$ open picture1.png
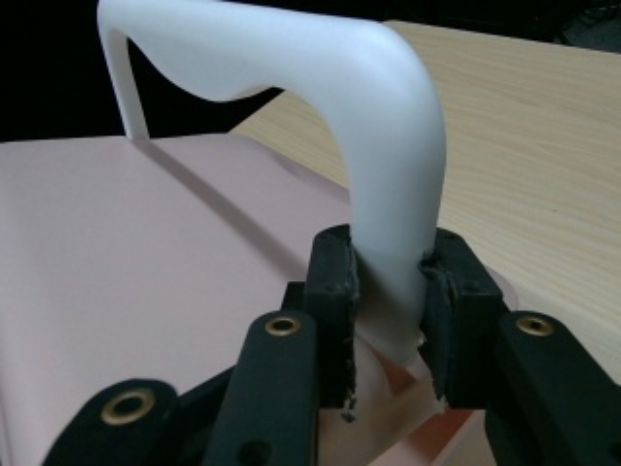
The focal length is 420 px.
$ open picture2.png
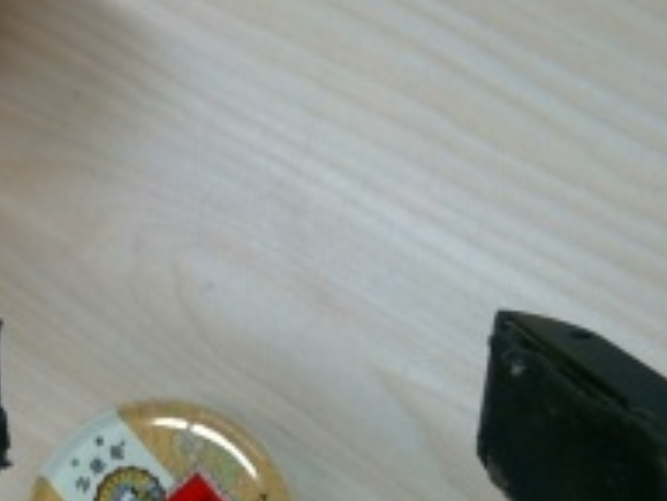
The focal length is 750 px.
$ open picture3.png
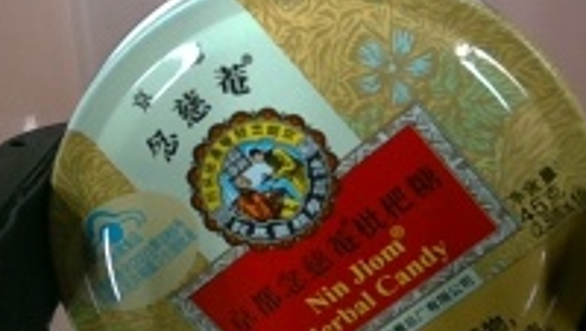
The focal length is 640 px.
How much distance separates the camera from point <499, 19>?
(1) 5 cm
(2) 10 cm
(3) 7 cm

3

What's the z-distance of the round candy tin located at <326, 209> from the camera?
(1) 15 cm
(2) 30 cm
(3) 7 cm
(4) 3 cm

3

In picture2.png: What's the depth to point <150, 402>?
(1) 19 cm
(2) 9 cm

1

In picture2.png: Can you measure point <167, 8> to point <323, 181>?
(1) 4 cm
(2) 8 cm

2

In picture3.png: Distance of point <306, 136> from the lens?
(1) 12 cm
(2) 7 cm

2

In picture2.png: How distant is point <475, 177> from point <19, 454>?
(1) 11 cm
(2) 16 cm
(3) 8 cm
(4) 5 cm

2

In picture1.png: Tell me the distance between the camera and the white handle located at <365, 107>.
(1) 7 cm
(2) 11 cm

1

